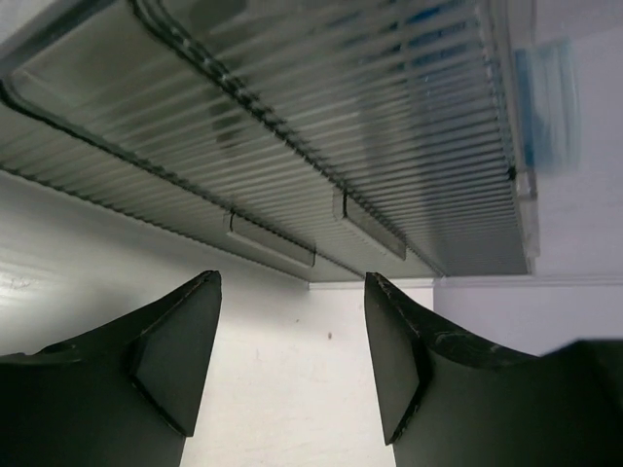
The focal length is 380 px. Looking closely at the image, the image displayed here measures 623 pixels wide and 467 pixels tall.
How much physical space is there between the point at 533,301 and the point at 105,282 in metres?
0.685

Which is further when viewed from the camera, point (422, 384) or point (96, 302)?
point (96, 302)

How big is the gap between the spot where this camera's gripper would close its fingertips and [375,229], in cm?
4.1

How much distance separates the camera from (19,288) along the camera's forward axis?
139 millimetres

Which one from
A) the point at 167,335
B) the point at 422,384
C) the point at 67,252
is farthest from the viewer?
the point at 67,252

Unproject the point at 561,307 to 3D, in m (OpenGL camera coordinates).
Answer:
(0.424, -0.117, -0.624)

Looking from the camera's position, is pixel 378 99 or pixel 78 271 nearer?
pixel 378 99

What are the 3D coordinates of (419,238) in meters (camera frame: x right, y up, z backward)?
(0.054, -0.001, -0.179)

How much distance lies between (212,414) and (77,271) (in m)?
0.111

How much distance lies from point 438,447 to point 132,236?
15.9 cm

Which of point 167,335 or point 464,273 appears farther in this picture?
point 464,273

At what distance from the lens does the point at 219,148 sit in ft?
0.369

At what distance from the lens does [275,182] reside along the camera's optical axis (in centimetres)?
13.2

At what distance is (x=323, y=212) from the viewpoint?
0.156 meters

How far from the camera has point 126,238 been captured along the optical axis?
0.584 ft

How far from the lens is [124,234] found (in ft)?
0.581

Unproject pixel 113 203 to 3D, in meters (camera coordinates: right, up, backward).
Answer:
(-0.081, 0.014, -0.162)

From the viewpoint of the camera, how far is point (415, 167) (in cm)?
11.6

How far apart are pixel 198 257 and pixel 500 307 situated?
2.032 ft

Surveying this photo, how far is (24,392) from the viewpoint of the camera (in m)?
0.050

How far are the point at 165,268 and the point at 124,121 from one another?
0.353 feet

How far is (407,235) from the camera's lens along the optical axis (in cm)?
17.5

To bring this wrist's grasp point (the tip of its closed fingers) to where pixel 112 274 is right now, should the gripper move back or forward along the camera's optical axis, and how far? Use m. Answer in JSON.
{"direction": "forward", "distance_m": 0.021}

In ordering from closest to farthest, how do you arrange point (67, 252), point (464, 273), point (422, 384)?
point (422, 384), point (67, 252), point (464, 273)

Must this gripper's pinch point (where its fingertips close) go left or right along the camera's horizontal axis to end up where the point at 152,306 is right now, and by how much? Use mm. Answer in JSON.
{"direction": "left", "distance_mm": 36}

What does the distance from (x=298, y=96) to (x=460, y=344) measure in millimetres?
65

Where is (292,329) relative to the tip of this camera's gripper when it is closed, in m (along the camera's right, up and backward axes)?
(-0.004, -0.053, -0.141)
